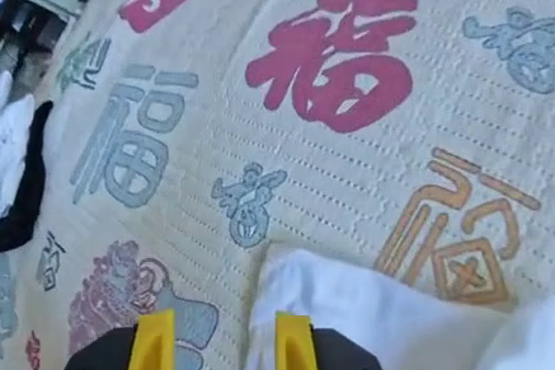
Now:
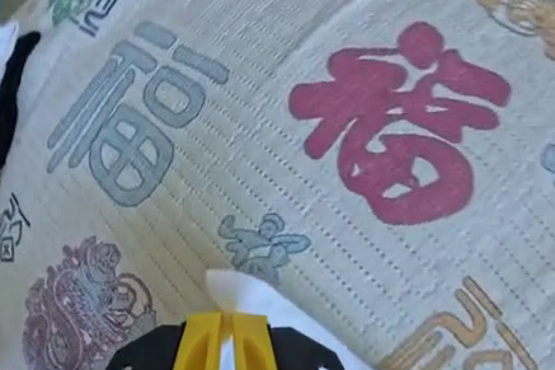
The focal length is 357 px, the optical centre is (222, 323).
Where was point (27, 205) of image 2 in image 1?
[61, 236]
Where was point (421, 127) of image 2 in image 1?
[352, 52]
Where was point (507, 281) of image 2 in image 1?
[474, 138]
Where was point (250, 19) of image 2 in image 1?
[205, 33]
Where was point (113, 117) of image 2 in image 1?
[118, 143]
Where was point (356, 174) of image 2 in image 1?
[310, 107]
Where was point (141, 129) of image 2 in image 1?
[141, 143]
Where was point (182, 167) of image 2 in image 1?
[176, 159]
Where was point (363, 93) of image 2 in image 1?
[300, 48]
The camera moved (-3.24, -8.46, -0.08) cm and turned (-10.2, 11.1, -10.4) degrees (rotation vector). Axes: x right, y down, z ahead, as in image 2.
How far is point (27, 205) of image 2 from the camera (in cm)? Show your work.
In image 1: (61, 236)
Lens distortion: too large to triangulate
Depth ~ 32.9 cm
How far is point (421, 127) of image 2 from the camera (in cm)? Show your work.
In image 1: (352, 52)
Lens distortion: too large to triangulate
Depth ~ 18.1 cm
